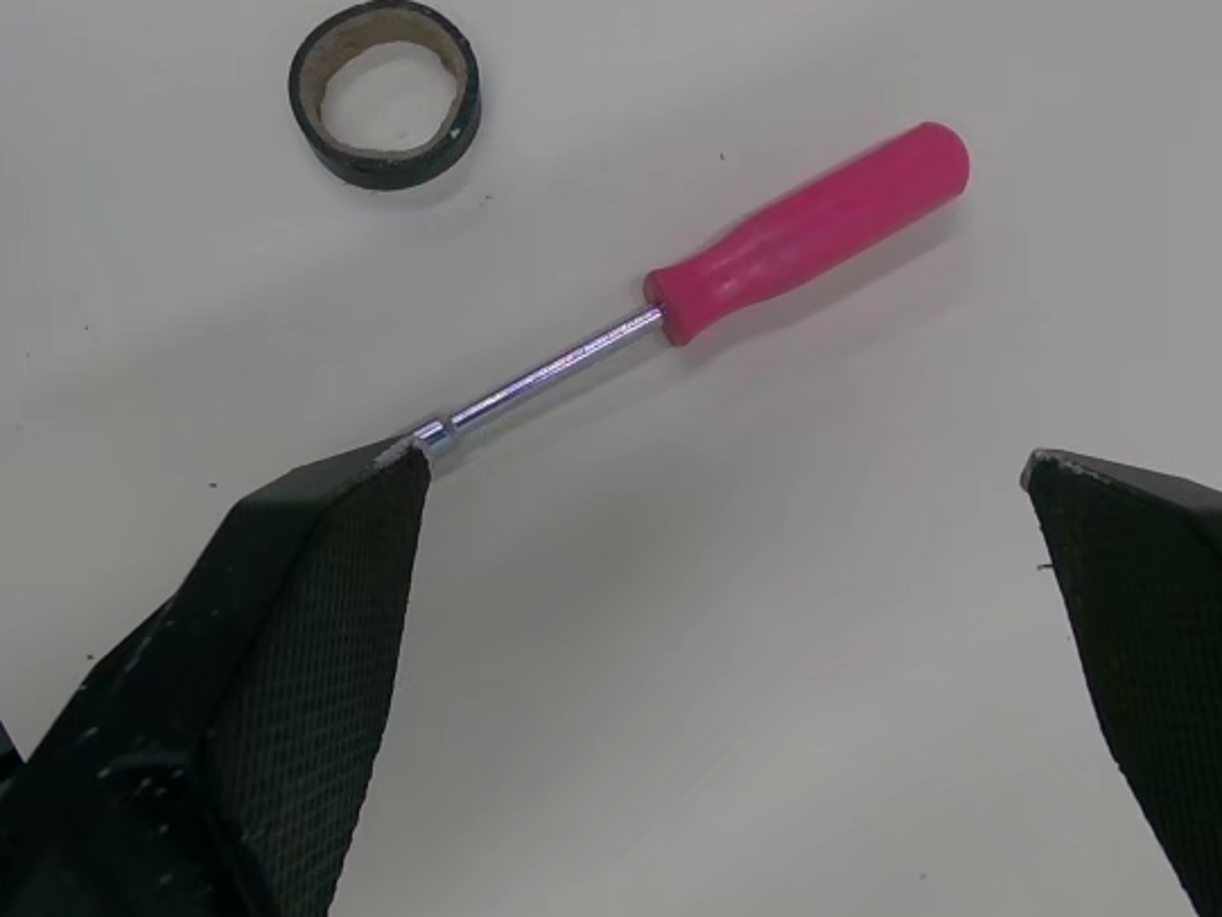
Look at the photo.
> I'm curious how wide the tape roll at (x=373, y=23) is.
Approximately 1.7 inches.
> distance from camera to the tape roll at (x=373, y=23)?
Approximately 8.1 inches.
